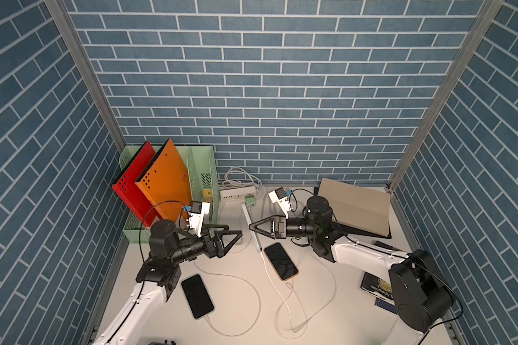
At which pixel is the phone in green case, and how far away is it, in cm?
(197, 298), 87.1 cm
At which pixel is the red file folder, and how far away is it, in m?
(125, 187), 0.843 m
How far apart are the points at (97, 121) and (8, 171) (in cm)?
41.9
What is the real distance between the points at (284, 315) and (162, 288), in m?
0.454
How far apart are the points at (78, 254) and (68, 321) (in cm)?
19.9
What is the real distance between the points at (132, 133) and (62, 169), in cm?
35.9
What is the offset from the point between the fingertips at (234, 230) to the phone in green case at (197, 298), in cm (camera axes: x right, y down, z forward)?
-13.3, 23.7, 13.4
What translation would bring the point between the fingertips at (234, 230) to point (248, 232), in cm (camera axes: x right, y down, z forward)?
3.8, 0.7, -0.2
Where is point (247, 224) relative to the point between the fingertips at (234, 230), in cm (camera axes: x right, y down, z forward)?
3.7, -1.6, -0.1
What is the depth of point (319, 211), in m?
0.673
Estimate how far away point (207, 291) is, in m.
0.907
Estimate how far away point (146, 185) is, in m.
0.835
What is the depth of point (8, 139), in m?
0.594
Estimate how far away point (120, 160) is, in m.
0.945
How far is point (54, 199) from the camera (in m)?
0.730
